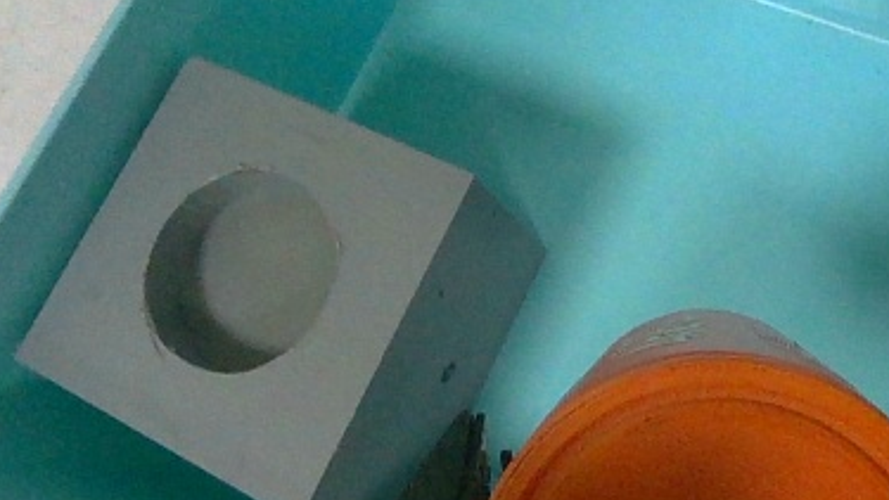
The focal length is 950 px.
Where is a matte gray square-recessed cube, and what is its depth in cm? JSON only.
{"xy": [290, 292], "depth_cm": 23.9}
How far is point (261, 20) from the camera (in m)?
0.281
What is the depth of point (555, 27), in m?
0.330
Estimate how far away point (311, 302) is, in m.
0.236
